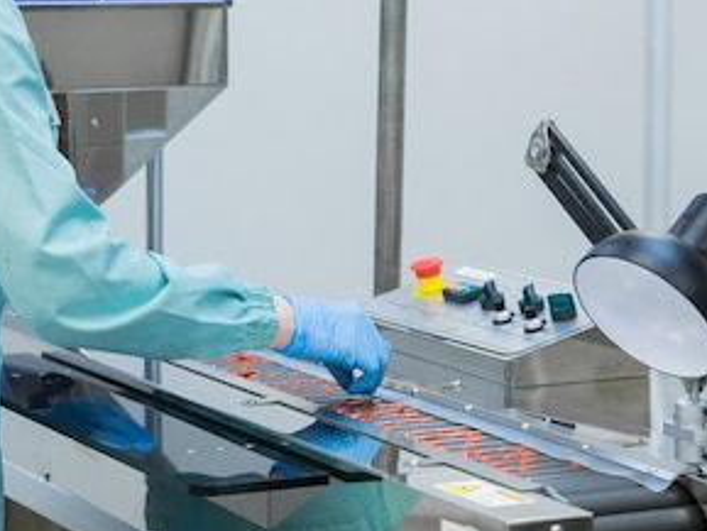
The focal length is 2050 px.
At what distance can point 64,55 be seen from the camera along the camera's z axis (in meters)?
2.20

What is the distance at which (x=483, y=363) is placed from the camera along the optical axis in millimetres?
1945

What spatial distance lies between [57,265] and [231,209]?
2355 mm

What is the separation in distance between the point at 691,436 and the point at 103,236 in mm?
526

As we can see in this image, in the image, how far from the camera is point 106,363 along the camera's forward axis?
2.21 metres

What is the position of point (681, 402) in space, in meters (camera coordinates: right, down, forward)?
(0.28, 0.12, 1.77)

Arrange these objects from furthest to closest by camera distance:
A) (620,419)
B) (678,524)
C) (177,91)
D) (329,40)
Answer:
(329,40), (177,91), (620,419), (678,524)

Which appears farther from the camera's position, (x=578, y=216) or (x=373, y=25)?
(x=373, y=25)

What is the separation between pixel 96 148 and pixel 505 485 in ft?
3.05

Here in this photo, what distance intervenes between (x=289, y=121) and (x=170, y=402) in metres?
2.04

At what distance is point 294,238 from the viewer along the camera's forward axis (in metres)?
4.01

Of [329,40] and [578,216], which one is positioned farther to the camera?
[329,40]

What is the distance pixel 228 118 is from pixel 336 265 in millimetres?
377

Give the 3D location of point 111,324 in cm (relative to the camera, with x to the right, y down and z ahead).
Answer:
(-19, 5, 161)

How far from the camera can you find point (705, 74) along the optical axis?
422cm

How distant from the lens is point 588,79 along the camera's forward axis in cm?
429

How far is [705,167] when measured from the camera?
424 cm

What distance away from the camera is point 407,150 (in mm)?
4081

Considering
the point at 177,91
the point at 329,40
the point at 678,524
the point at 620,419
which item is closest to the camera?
the point at 678,524

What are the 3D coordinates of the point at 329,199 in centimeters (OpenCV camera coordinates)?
(-5, -13, 403)

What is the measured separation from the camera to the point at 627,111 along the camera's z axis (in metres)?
4.33

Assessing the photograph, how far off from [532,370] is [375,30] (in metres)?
2.19

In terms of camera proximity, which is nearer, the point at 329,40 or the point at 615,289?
the point at 615,289
